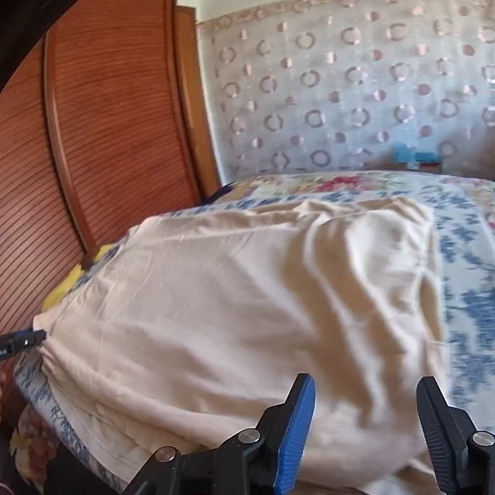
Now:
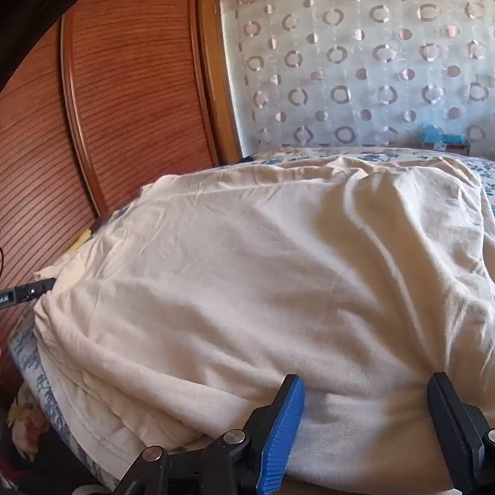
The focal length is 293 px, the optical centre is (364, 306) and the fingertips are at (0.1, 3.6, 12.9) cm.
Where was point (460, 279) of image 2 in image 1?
[391, 320]
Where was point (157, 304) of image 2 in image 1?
[155, 346]
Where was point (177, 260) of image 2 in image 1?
[168, 305]
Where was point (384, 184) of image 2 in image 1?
[338, 234]
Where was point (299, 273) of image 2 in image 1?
[268, 319]
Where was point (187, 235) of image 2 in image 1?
[175, 281]
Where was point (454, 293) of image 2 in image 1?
[386, 332]
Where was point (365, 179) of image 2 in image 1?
[325, 225]
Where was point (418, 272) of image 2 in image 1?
[359, 315]
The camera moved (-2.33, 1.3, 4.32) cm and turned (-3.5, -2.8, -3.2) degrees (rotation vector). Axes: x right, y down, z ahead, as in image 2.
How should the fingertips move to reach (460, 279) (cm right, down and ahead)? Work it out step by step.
In image 1: (391, 320)
Lens distortion: small
Corrected for the turn = (391, 320) rotated by (3.5, 2.8, 3.2) degrees = (405, 304)
Disparity in x = 405 - 460 = -55 px
Pixels from centre = 405 - 364 = 41 px
Depth = (focal length × move right - pixels from centre × move ahead) / disparity = (293 × (-2.33) - 41 × 4.32) / (-55) = (-682.69 - 177.12) / (-55) = -859.81 / (-55) = 15.6 cm
Right of the camera ≈ 5.3 cm
Down from the camera ≈ -1.5 cm
Offset = (right, down, depth) - fingertips = (5.3, -1.5, 15.6) - (0.1, 3.6, 12.9) = (5.2, -5.1, 2.7) cm
Between the fingers? no
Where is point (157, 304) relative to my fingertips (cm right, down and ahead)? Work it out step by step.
In image 1: (155, 346)
Lens distortion: too large to triangulate
Depth by eye ≈ 17.0 cm
Right of the camera ≈ -14.8 cm
Down from the camera ≈ -0.1 cm
Offset = (right, down, depth) - fingertips = (-14.8, -0.1, 17.0) - (0.1, 3.6, 12.9) = (-14.9, -3.7, 4.1) cm
Between the fingers? no
